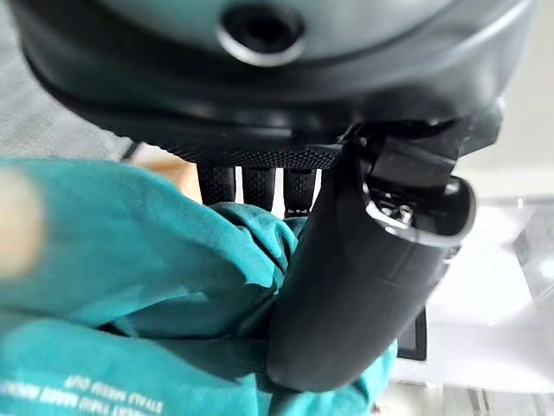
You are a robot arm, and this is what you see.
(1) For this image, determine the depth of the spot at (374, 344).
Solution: 80 mm.
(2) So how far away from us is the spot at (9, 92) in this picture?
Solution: 584 mm.
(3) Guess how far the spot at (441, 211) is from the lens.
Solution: 68 mm.
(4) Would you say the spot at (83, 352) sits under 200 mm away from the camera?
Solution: Yes.
